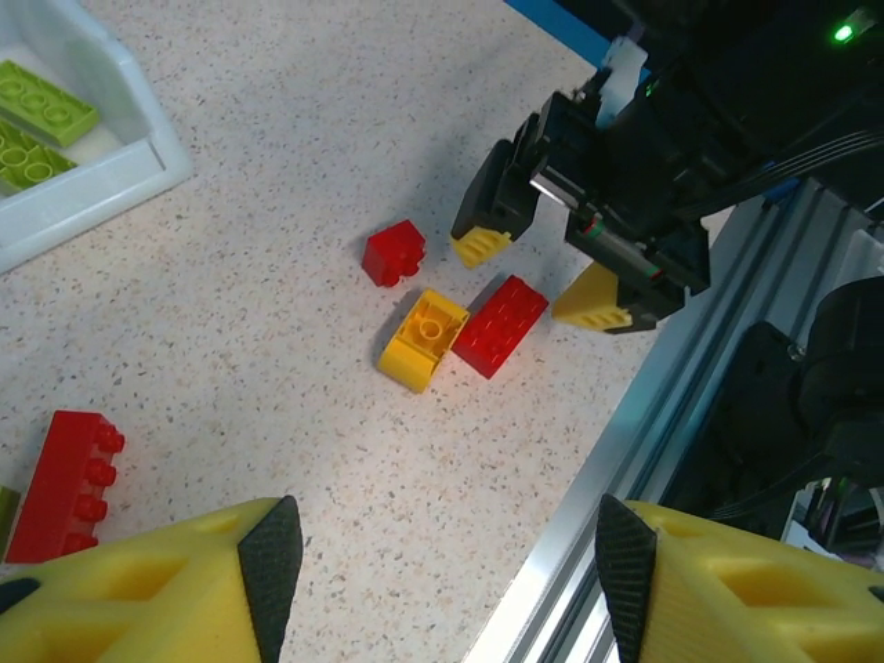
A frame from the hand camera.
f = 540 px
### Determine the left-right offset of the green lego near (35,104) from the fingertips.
Looks like 26cm left.

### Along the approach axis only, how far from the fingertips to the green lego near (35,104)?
Approx. 29cm.

